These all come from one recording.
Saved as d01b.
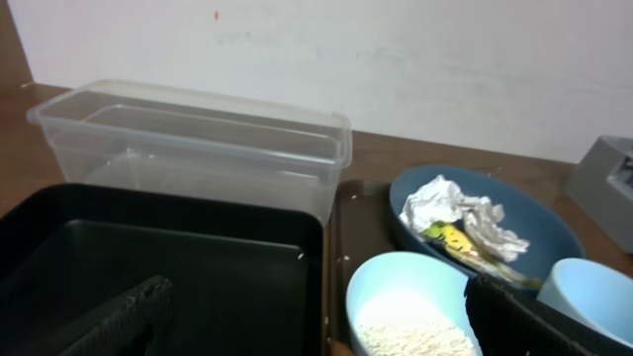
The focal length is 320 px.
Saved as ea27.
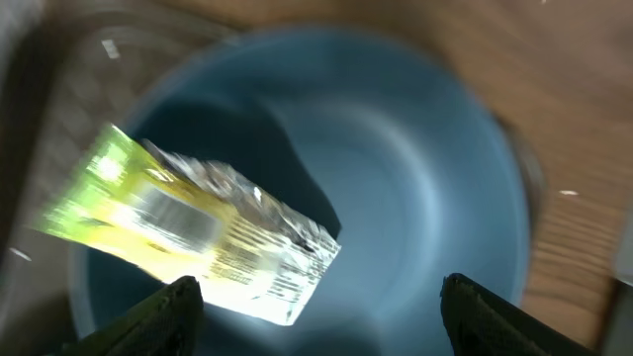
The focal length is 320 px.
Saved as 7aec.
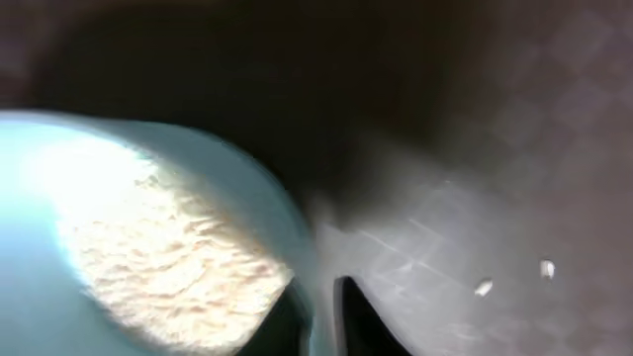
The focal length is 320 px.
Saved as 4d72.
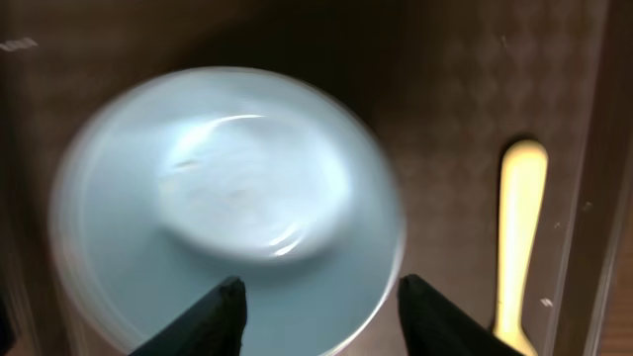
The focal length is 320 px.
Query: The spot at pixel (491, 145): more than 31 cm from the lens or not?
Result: no
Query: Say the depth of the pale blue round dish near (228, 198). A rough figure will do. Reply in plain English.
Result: Along the camera's viewing axis, the pale blue round dish near (228, 198) is 16 cm out.
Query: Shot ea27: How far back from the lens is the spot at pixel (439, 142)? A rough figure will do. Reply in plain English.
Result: From where the picture was taken, the spot at pixel (439, 142) is about 17 cm away.
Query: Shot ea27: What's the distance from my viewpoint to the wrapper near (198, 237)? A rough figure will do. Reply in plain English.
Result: The z-distance from the camera to the wrapper near (198, 237) is 12 cm.
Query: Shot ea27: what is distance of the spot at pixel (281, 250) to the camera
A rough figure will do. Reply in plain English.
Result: The spot at pixel (281, 250) appears at a camera distance of 14 cm.
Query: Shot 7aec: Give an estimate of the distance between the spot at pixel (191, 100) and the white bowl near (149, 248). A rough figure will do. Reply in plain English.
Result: The distance from the spot at pixel (191, 100) to the white bowl near (149, 248) is 6 cm.
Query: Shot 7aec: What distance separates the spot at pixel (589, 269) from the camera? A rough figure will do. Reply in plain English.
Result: From the lens, the spot at pixel (589, 269) is about 11 cm away.
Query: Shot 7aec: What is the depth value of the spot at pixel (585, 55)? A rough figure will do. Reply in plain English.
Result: Measured from the camera, the spot at pixel (585, 55) is 9 cm away.
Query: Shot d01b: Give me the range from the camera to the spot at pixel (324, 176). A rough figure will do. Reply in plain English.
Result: The camera sees the spot at pixel (324, 176) at a depth of 32 cm.
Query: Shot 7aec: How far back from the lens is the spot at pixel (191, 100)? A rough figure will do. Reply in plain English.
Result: The depth of the spot at pixel (191, 100) is 10 cm.
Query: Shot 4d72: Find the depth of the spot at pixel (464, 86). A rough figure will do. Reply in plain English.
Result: The camera is separated from the spot at pixel (464, 86) by 15 cm.
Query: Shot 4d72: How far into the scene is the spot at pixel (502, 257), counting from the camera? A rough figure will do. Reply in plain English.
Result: The estimated depth of the spot at pixel (502, 257) from the camera is 17 cm.
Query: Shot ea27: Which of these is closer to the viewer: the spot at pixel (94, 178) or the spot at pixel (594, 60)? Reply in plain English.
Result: Comparing the spot at pixel (94, 178) with the spot at pixel (594, 60), the nearer to the camera is the spot at pixel (94, 178).
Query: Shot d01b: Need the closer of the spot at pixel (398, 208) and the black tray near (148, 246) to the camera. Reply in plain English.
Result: Of the black tray near (148, 246) and the spot at pixel (398, 208), the one nearer the lens is the black tray near (148, 246).
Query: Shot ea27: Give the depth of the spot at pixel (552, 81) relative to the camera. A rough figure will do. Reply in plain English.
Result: In camera coordinates, the spot at pixel (552, 81) has a depth of 22 cm.
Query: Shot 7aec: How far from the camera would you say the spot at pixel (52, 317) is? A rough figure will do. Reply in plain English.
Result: The scene depth at the spot at pixel (52, 317) is 12 cm.
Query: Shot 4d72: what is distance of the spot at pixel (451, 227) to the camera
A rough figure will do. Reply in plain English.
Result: The camera's distance to the spot at pixel (451, 227) comes out to 17 cm.
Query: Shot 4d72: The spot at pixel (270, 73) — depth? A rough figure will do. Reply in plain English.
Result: The spot at pixel (270, 73) is at a depth of 15 cm.
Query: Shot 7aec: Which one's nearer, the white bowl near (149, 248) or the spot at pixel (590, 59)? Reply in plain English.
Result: Comparing the white bowl near (149, 248) and the spot at pixel (590, 59), the smaller distance from the camera belongs to the spot at pixel (590, 59).
